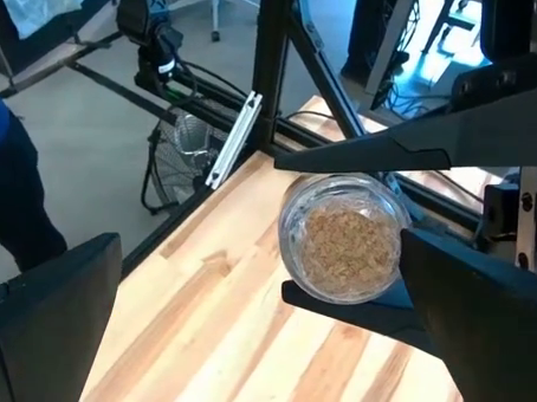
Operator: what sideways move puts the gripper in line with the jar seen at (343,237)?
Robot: Right: 0.8 inches.
